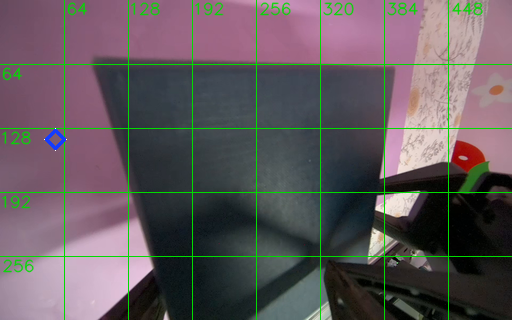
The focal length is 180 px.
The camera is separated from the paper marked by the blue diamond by nine centimetres.
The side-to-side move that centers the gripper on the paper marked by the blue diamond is ten centimetres to the left.
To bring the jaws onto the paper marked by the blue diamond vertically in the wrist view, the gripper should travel six centimetres up.
